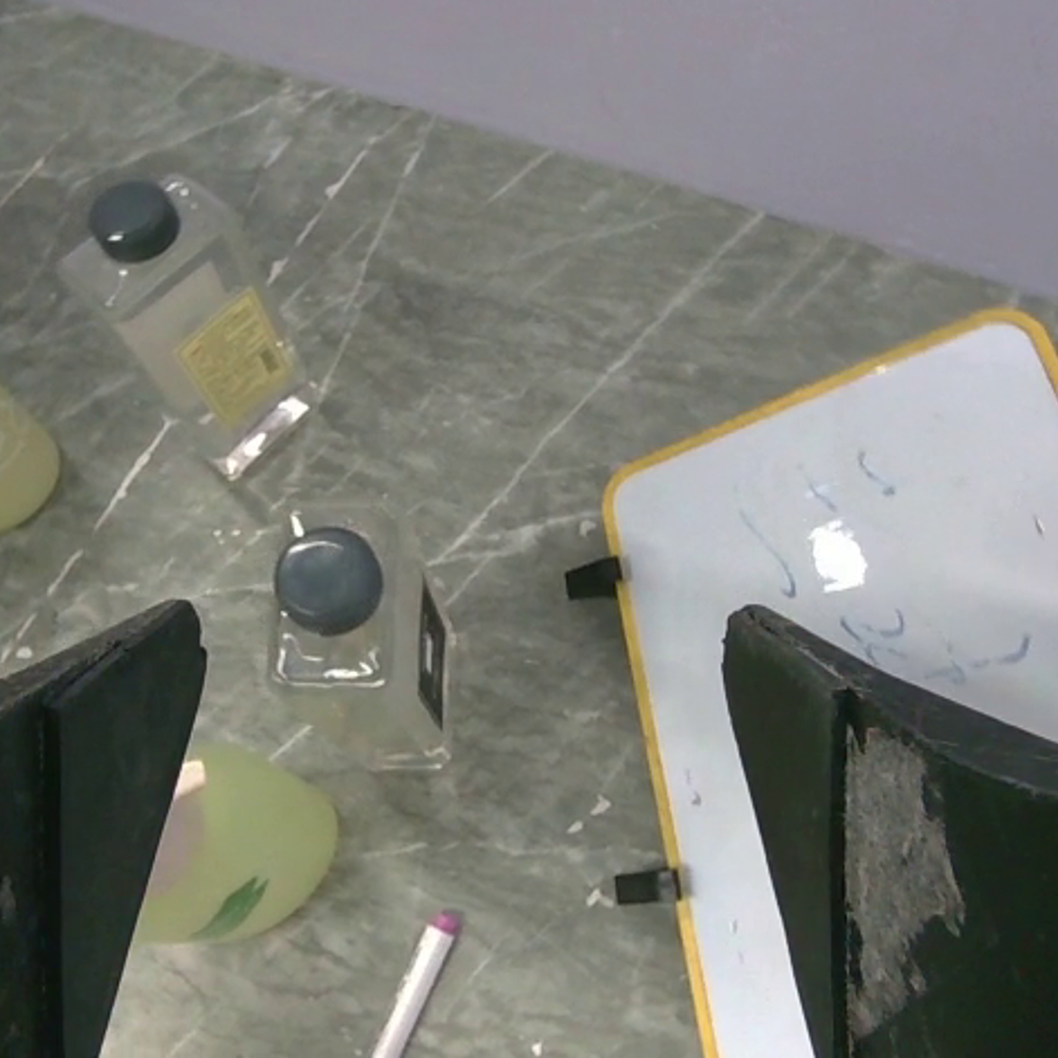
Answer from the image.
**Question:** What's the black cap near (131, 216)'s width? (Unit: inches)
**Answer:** About 1.3 inches.

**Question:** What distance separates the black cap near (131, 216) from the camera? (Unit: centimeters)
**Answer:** Approximately 36.9 centimeters.

